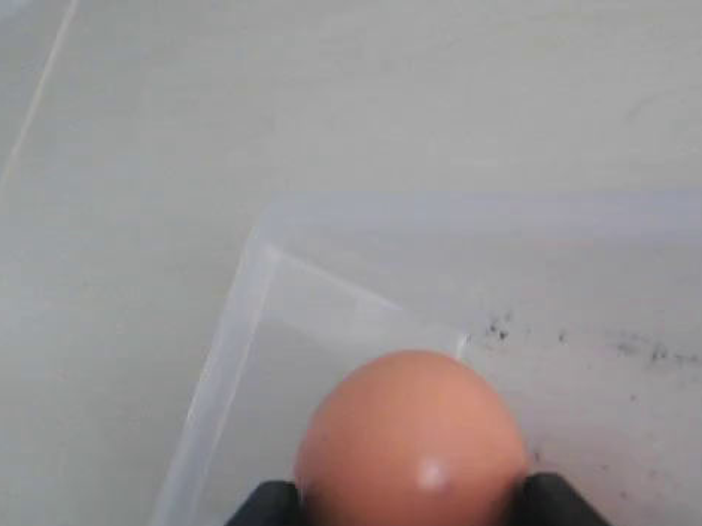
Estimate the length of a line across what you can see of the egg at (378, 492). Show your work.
Physical size ≈ 3.4 cm
Endpoints: (297, 481), (508, 512)
Size in pixels = √((508 - 297)² + (512 - 481)²) = 213 px
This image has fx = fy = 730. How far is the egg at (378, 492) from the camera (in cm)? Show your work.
Depth = focal length · physical size / size in pixels = 730 · 3.4 / 213 = 11.7 cm
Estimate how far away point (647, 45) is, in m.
0.166
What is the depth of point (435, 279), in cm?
19.1
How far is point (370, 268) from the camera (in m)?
0.210
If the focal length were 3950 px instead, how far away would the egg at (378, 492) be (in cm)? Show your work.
Depth = focal length · physical size / size in pixels = 3950 · 3.4 / 213 = 63.1 cm
